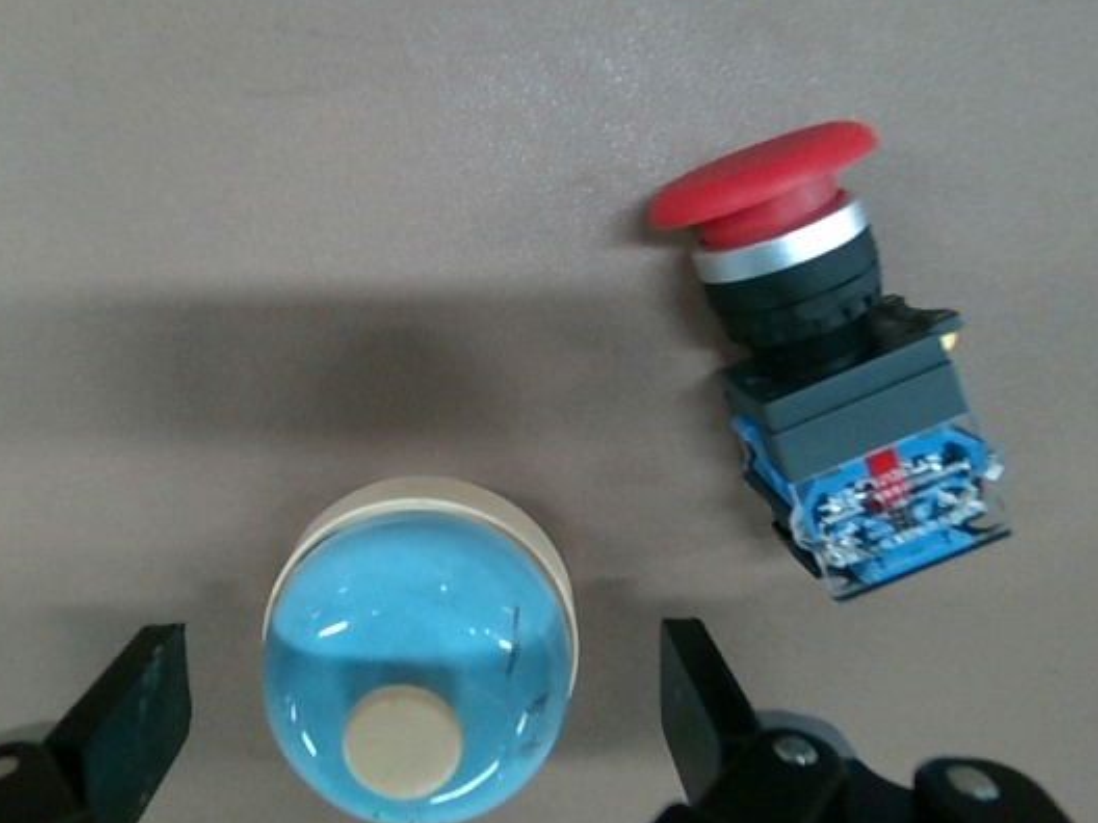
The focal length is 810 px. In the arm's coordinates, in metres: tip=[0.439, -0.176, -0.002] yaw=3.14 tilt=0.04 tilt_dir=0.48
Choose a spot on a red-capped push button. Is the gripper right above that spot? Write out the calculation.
Red-capped push button: pixel (774, 186)
Where the gripper would land: (423, 636)
Offset right in the picture ~ 0.059 m
Offset up in the picture ~ 0.088 m
Picture right, in the arm's axes = (cos(yaw), sin(yaw)) = (cos(3.14), sin(3.14)) = (-1.000, 0.002)
Picture up, in the arm's axes = (-sin(yaw), cos(yaw)) = (-0.002, -1.000)
Move = offset right * picture right + offset up * picture up = 0.059 * (-1.000, 0.002) + 0.088 * (-0.002, -1.000) = (-0.059, -0.088) m
Goal = tip + move = (0.439, -0.176) + (-0.059, -0.088) = (0.380, -0.264) m
Length of the move = sqrt((-0.059)**2 + (-0.088)**2) = 0.106 m
Lined up (within 0.02 m)? 0.106 >= 0.02, so no
